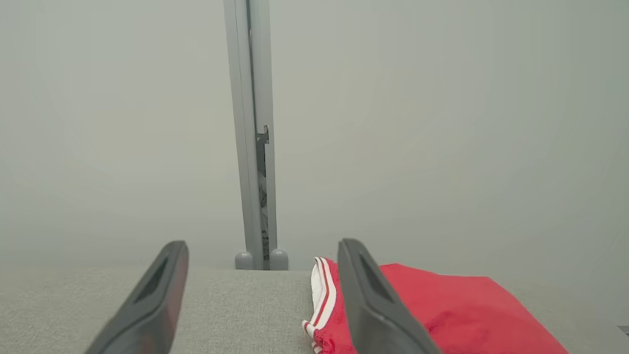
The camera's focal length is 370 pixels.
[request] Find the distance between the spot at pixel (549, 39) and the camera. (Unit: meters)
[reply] 0.651
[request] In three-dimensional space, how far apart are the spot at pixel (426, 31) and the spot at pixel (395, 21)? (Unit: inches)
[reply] 2.1
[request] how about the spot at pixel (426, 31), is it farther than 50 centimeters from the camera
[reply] yes
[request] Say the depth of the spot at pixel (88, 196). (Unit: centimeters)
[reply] 69.9
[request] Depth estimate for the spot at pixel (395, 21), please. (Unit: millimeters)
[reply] 636
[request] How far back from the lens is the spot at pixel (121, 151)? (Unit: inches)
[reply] 26.5
